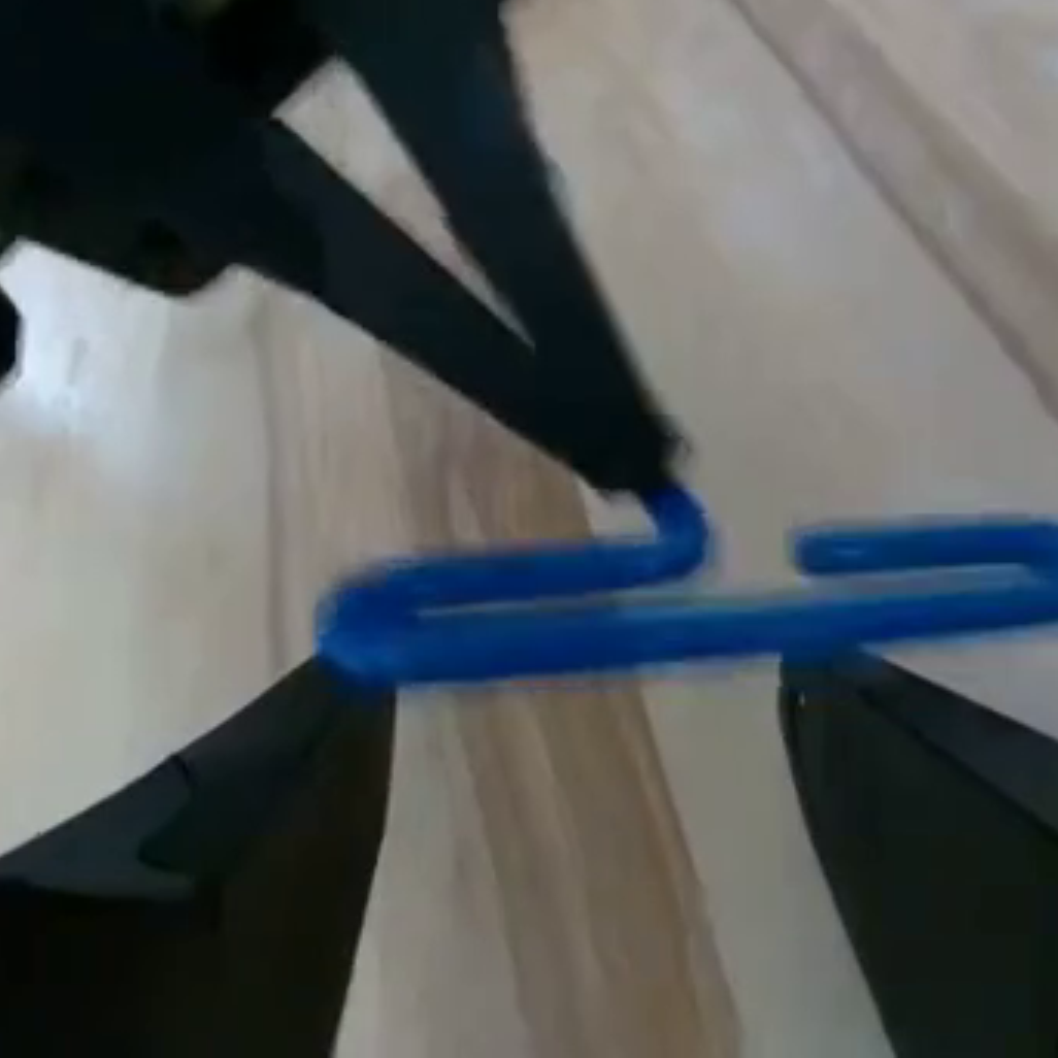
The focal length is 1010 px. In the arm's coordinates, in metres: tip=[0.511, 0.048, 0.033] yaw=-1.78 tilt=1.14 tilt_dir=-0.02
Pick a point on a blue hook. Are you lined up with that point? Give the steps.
Blue hook: pixel (400, 620)
Spot straight below the gripper: (676, 810)
Gap right in the picture ≈ -0.012 m
Gap up in the picture ≈ -0.003 m
Picture right, in the arm's axes = (cos(yaw), sin(yaw)) = (cos(-1.78), sin(-1.78)) = (-0.208, -0.978)
Picture up, in the arm's axes = (-sin(yaw), cos(yaw)) = (0.978, -0.208)
Move = gap right × picture right + gap up × picture up = -0.012 × (-0.208, -0.978) + (-0.003) × (0.978, -0.208) = (0.000, 0.012) m
Target = tip + move = (0.511, 0.048) + (0.000, 0.012) = (0.511, 0.060) m
Length of the move = √(0.000² + 0.012²) = 0.012 m
Lined up (within 0.02 m)? 0.012 < 0.02, so yes
